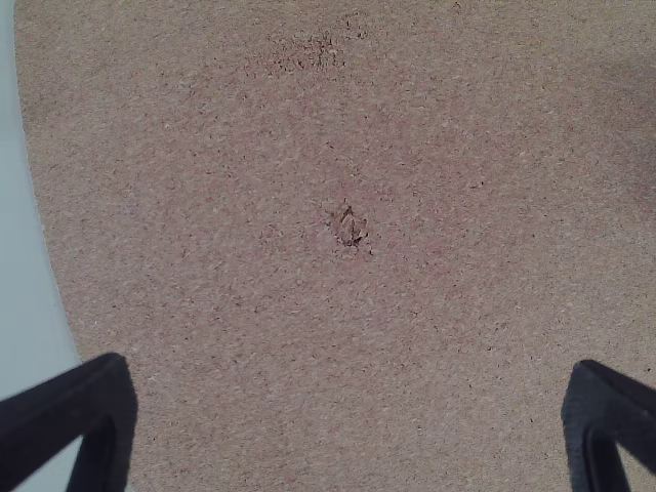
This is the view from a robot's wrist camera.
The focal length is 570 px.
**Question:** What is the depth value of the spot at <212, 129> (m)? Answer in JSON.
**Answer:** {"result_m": 0.205}

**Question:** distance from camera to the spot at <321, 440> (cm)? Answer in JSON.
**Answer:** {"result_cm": 20.9}

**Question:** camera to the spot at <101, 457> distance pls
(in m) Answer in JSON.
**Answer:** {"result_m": 0.077}

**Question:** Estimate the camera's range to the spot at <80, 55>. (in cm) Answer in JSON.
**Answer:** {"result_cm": 20.1}

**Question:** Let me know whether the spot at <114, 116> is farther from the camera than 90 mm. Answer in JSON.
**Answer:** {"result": true}

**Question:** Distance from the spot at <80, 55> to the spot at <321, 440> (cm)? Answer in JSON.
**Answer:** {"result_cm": 18.8}

